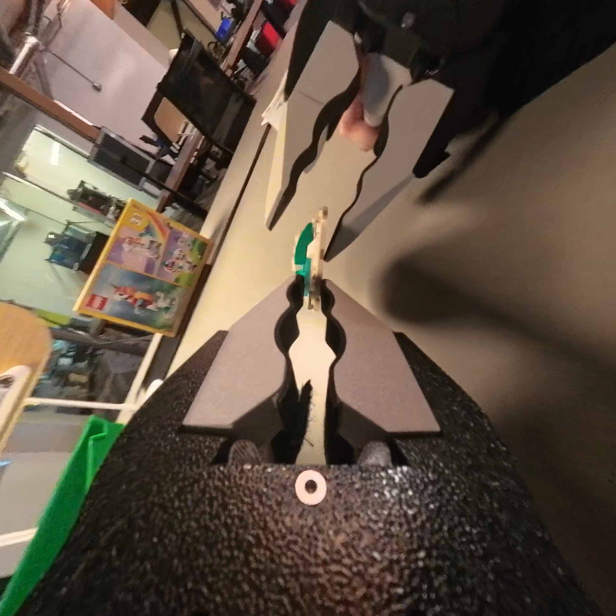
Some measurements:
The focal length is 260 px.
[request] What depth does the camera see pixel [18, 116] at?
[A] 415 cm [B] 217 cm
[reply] [A] 415 cm
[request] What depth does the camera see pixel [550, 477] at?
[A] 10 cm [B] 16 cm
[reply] [A] 10 cm
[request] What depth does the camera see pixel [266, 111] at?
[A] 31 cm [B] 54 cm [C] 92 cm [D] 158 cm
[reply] [B] 54 cm
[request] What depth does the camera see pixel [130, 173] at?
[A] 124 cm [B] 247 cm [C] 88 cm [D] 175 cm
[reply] [D] 175 cm
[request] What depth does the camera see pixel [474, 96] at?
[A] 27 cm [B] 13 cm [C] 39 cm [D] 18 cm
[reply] [B] 13 cm
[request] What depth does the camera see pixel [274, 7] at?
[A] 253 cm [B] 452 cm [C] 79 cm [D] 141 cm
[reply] [B] 452 cm
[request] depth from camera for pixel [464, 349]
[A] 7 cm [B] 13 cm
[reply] [B] 13 cm
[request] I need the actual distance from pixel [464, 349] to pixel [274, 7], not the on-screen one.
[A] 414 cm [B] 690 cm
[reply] [B] 690 cm
